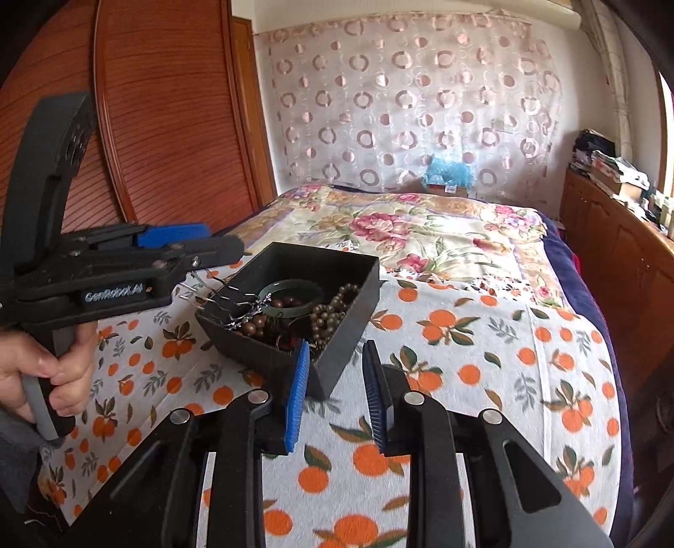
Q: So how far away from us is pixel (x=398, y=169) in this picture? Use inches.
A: 72.3
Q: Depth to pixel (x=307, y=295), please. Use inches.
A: 11.2
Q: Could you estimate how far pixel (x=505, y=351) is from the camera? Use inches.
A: 7.8
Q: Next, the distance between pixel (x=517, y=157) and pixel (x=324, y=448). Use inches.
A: 80.9
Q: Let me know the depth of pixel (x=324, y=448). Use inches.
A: 6.3
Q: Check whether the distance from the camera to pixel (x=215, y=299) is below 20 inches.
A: Yes
